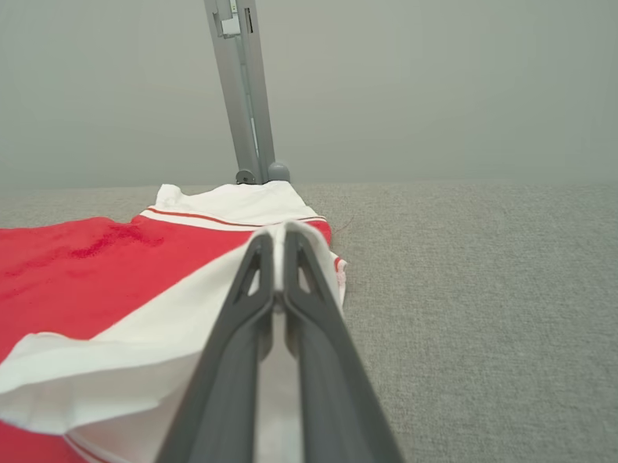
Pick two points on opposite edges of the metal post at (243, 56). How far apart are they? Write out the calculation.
Actual span ≈ 7.2 cm
Edges: (216, 61), (262, 53)
Apparent span = √((262 − 216)² + (61 − 53)²) = 47 px
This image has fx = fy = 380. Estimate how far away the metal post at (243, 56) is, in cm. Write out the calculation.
Distance = focal length × actual span / apparent span = 380 × 7.2 / 47 = 58.2 cm
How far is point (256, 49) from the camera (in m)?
0.565
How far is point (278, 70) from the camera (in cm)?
57.5
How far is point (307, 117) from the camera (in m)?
0.609
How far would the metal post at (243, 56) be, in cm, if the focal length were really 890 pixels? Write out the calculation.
Distance = focal length × actual span / apparent span = 890 × 7.2 / 47 = 136.3 cm
